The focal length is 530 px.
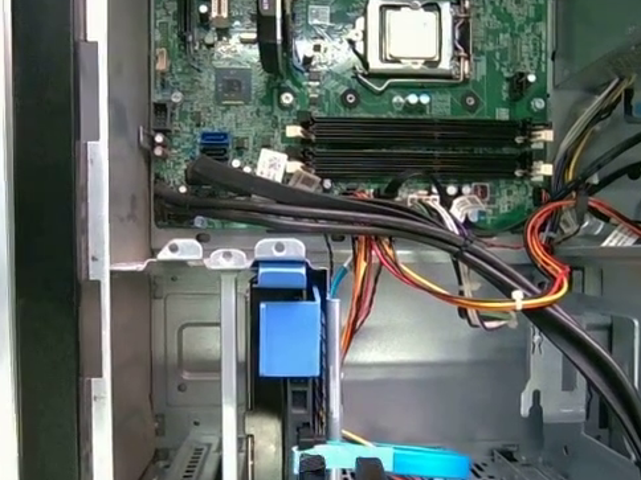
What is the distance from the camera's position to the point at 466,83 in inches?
13.17

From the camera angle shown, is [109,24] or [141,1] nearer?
[109,24]

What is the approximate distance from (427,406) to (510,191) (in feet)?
0.49

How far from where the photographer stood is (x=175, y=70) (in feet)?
1.05

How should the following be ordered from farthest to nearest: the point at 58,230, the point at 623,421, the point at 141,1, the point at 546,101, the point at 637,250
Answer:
1. the point at 546,101
2. the point at 141,1
3. the point at 637,250
4. the point at 623,421
5. the point at 58,230

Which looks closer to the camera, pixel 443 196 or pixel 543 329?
pixel 543 329

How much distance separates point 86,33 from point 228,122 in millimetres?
155

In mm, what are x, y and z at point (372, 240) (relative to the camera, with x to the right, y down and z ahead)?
(27, 0, 268)

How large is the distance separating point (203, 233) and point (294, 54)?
0.12 metres

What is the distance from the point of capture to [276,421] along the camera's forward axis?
0.18m

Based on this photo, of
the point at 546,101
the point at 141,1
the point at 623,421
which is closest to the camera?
the point at 623,421

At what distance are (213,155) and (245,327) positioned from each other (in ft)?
0.52

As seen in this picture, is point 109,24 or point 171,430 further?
point 171,430

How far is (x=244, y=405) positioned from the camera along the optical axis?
0.609 ft

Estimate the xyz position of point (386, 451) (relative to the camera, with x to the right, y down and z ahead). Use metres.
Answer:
(0.022, 0.072, 0.174)

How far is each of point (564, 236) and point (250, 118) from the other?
20.4 cm

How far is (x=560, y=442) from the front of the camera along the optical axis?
12.36 inches

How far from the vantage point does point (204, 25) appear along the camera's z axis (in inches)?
12.71

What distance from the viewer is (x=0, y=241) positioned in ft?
1.07

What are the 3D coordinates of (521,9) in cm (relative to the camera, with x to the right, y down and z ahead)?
(12.6, -14.5, 33.9)

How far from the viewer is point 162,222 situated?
0.31m

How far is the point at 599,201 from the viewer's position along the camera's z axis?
296mm

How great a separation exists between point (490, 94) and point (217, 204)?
19.0cm
